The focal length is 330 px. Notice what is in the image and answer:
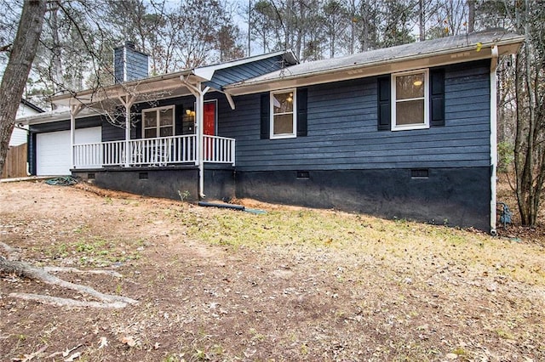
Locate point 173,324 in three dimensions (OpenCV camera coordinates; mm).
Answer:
(-792, 1145, 2658)

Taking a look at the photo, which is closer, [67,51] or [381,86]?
[67,51]

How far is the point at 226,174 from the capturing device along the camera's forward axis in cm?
999

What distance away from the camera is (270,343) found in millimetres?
2457

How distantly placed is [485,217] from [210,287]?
259 inches

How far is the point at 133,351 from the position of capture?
2.33 metres

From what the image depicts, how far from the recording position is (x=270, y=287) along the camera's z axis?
343 cm

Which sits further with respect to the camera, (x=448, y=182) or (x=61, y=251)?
(x=448, y=182)

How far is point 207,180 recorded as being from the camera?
9211 millimetres

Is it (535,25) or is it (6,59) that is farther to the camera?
(535,25)

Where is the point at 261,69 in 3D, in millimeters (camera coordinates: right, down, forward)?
(-402, -3920, 11664)

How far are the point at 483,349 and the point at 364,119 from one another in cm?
676

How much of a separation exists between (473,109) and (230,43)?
46.0ft

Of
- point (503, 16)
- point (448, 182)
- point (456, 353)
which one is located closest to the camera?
point (456, 353)

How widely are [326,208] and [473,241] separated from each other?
3.58 m

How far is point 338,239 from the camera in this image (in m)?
5.68

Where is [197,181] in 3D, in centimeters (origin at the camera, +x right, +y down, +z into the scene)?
(-204, 1, 901)

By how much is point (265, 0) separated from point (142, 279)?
17.4 feet

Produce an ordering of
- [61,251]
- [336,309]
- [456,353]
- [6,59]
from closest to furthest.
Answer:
[456,353], [336,309], [61,251], [6,59]

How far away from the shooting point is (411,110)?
802cm

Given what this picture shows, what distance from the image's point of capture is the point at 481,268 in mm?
4484

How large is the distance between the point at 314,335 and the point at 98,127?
1331 centimetres

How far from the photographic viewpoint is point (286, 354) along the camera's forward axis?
2334 mm
